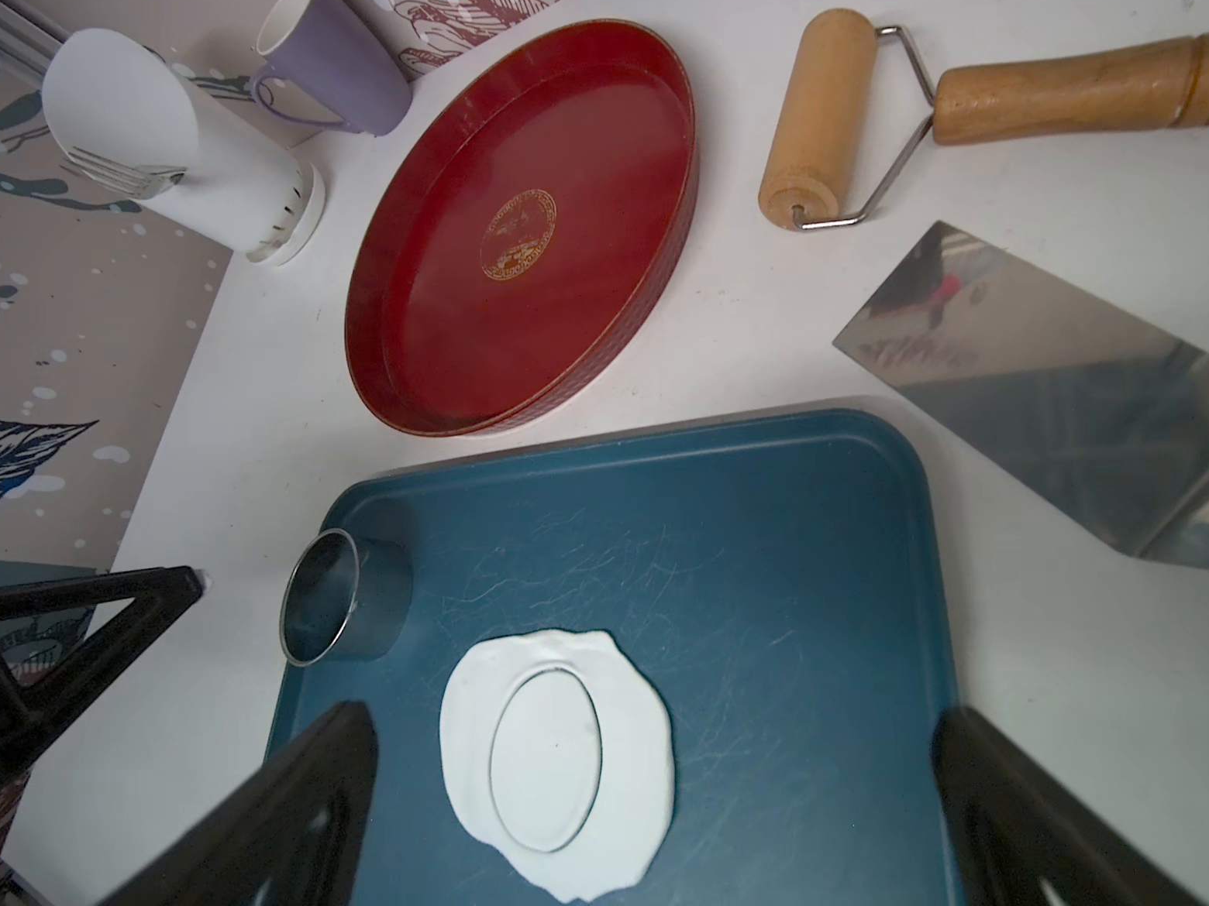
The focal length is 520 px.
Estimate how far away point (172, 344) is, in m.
0.62
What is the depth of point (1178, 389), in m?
0.18
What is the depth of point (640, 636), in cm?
24.0
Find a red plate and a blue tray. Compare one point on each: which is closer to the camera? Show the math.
Red plate: pixel (527, 233), depth ~ 37.3 cm
Blue tray: pixel (738, 543), depth ~ 23.3 cm
Compare the depths: 23.3 < 37.3
Closer: blue tray
